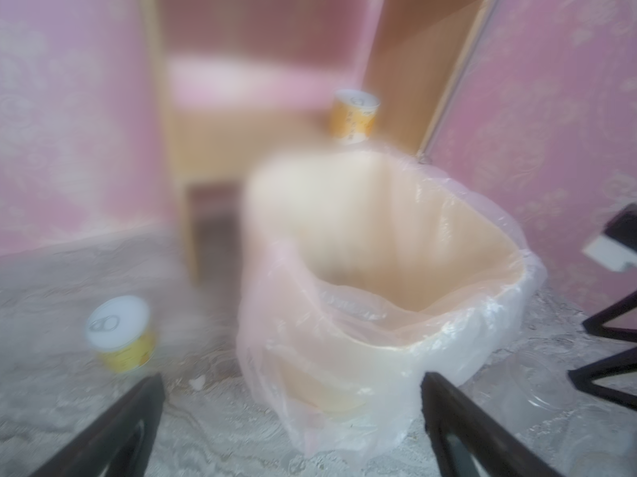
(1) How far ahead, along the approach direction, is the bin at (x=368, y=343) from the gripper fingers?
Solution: Approx. 4.7 centimetres.
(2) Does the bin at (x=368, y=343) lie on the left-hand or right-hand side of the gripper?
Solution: Right.
